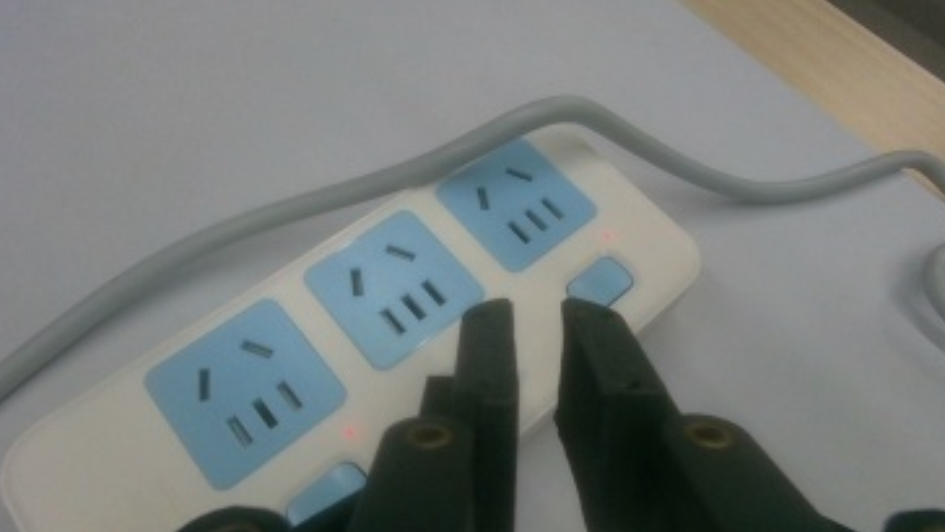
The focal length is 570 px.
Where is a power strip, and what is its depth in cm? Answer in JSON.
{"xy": [242, 419], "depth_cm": 12.5}
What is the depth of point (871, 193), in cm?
20.9
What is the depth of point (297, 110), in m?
0.20
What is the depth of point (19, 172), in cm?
17.7
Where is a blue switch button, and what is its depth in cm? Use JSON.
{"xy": [603, 281], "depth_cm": 14.9}
